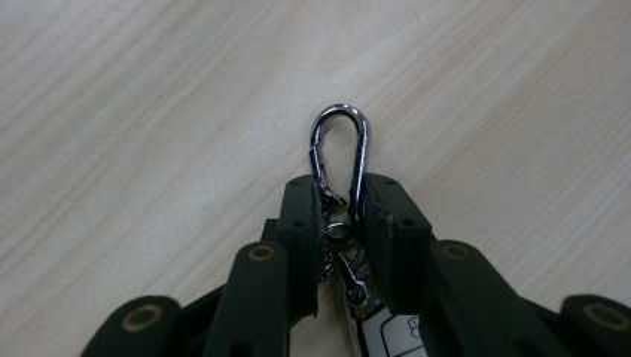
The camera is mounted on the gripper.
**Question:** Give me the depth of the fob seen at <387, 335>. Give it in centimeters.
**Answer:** 7.9 cm

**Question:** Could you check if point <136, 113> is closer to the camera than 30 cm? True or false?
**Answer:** true

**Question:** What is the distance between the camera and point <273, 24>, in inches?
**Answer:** 4.6 in

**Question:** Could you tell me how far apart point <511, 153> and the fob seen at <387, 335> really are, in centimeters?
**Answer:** 7.6 cm

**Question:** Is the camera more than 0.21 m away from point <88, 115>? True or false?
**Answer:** false

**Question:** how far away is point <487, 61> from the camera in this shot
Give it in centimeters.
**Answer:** 11.4 cm

